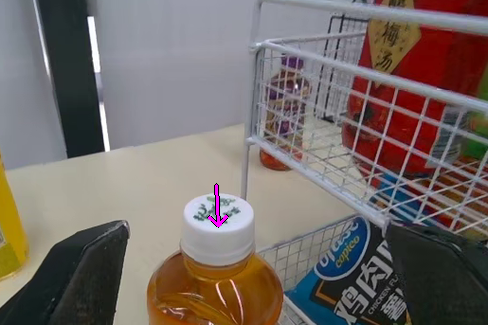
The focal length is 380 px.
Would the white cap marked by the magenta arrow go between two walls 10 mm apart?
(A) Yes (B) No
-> B
